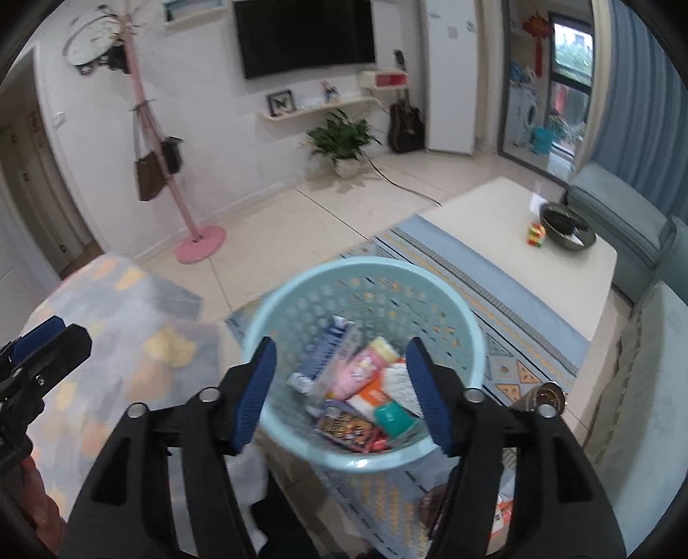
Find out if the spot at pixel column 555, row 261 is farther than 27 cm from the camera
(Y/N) Y
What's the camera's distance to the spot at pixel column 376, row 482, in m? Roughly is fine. Around 0.36 m.
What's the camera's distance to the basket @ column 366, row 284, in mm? Its depth is about 379 mm.
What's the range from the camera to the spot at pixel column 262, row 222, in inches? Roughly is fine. The spot at pixel column 262, row 222 sits about 64 in away.
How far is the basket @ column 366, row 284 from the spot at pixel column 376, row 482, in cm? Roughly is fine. Looks like 35 cm.
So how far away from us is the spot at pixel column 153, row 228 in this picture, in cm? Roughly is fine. Close to 145 cm.
